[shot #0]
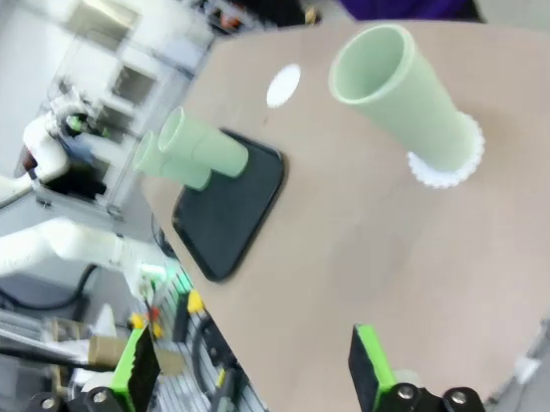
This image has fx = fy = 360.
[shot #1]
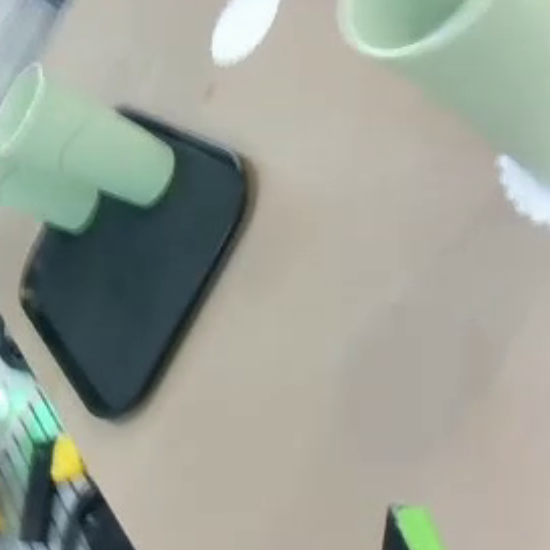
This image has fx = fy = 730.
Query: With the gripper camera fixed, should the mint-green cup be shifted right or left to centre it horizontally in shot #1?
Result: right
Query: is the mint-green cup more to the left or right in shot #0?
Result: left
